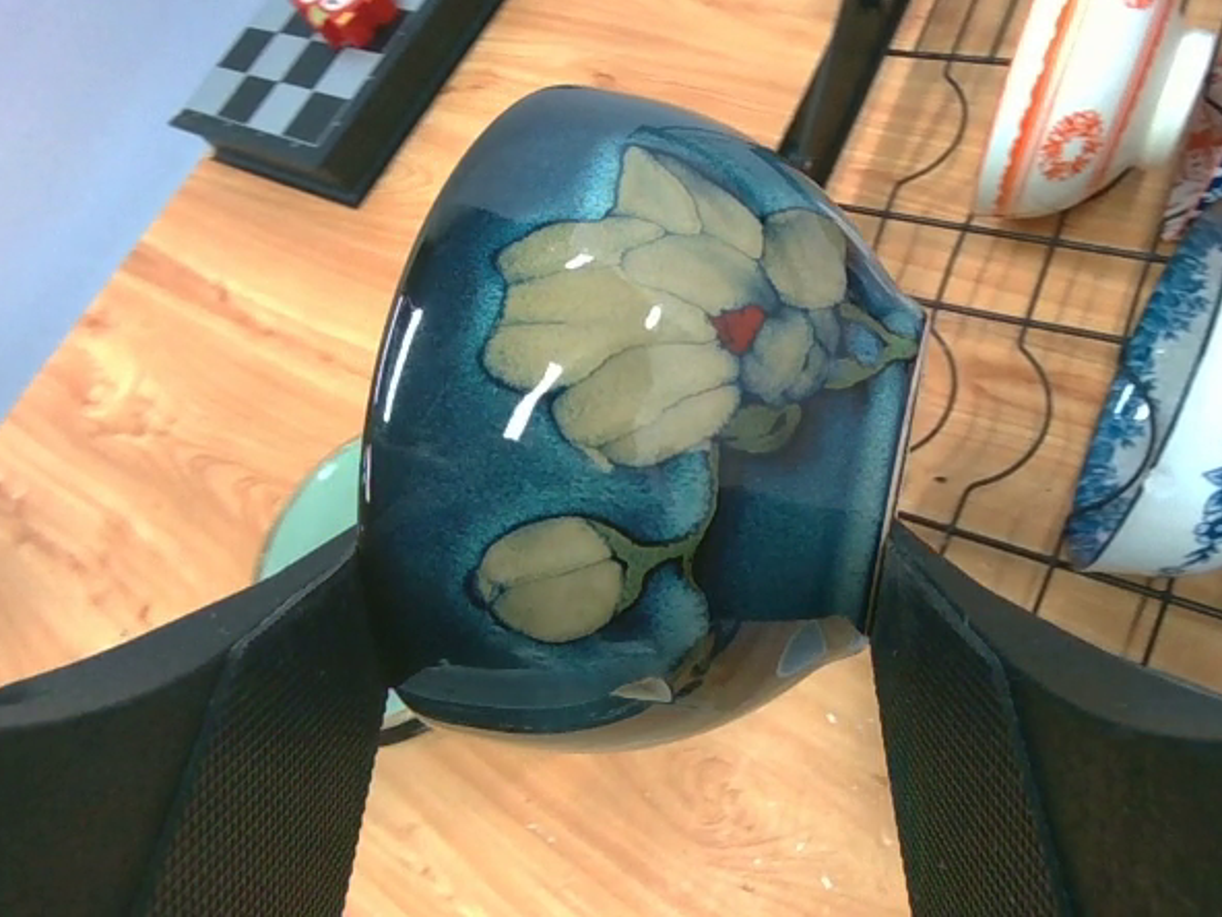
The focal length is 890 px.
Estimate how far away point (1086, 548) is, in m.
0.29
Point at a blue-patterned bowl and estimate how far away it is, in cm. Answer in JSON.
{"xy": [640, 391], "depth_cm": 11.1}
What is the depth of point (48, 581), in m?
0.50
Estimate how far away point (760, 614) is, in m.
0.12
